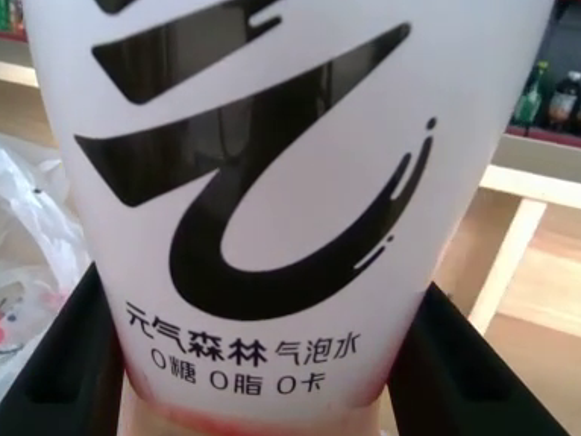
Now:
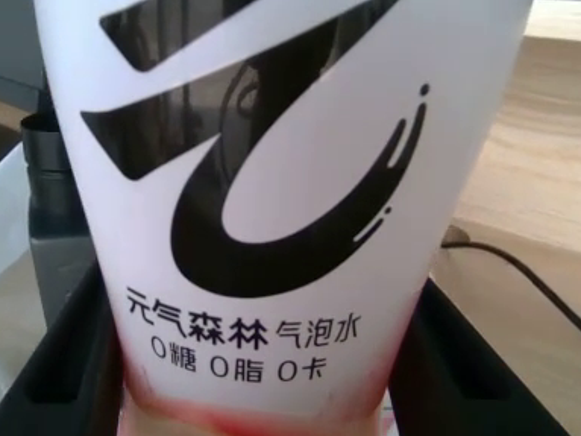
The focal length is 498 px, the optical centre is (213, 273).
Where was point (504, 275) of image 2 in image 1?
hidden
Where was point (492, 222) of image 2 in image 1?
hidden
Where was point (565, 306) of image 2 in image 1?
hidden
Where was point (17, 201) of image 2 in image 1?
out of view
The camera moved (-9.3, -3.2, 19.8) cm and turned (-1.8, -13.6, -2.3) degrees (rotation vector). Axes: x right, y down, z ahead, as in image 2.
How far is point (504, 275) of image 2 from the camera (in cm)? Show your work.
Same point in image 1: hidden, so can't triangulate
Depth ≈ 34.8 cm
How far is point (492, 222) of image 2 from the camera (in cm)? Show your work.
Same point in image 1: hidden, so can't triangulate
Depth ≈ 40.5 cm
